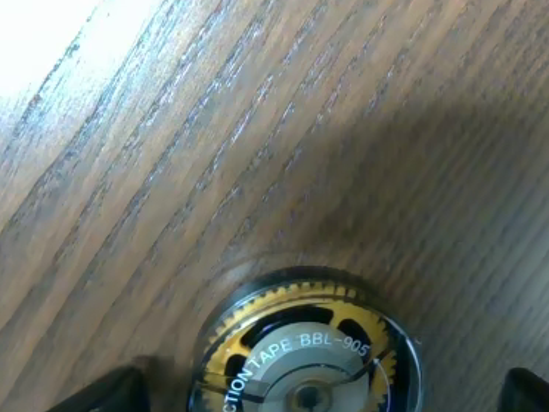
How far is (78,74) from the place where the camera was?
0.285ft

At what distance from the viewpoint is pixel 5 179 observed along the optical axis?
3.54 inches

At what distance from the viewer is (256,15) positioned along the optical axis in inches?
3.45

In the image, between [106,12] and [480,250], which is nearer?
[106,12]

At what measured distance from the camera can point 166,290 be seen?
0.10 m

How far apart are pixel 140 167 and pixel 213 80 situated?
21 millimetres

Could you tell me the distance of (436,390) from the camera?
0.11m

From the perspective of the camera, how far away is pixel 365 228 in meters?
0.10

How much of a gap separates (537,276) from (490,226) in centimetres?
2.0

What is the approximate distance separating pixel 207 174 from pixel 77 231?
0.03m

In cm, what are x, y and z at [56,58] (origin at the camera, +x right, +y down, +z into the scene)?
(-3.7, -2.5, 8.6)

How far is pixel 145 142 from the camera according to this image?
9.1 cm

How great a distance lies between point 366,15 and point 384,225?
4.2 centimetres

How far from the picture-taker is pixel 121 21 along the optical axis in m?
0.09

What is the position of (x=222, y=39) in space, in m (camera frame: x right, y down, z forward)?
(-0.009, -0.030, 0.088)
